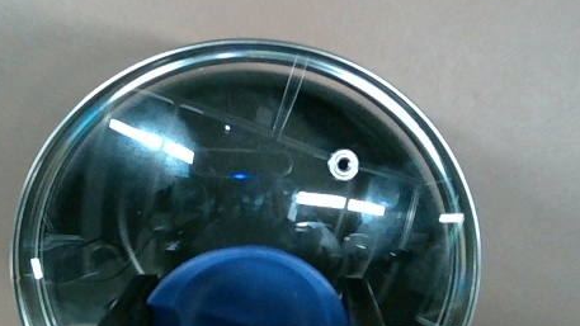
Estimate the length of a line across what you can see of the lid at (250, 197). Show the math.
Real size ~ 16.4 cm
Edge pixels: (23, 191), (472, 203)
Size in pixels = sqrt((472 - 23)**2 + (203 - 191)**2) = 449 px
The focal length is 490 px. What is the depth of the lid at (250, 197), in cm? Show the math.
Depth = focal length * real size / size in pixels = 490 * 16.4 / 449 = 17.9 cm
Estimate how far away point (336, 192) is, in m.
0.18
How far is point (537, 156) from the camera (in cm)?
28.7
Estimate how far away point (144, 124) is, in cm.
18.0
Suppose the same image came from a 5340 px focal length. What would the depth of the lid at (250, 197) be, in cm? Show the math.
Depth = focal length * real size / size in pixels = 5340 * 16.4 / 449 = 195.0 cm
